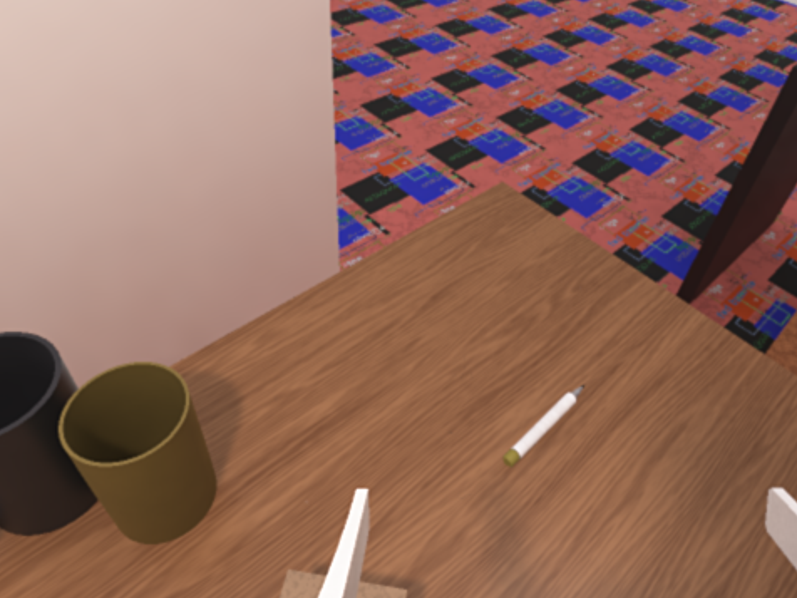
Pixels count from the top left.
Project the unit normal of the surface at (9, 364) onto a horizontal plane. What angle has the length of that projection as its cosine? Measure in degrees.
0°
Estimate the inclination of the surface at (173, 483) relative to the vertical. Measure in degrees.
0°
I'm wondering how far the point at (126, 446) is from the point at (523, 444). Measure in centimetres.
26.2 cm
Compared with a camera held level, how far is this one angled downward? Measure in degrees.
48°
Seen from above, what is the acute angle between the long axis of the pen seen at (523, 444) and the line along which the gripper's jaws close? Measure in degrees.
46°
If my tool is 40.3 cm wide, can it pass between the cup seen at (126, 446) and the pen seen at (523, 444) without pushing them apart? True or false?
False
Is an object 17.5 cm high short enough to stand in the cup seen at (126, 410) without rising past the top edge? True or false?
False
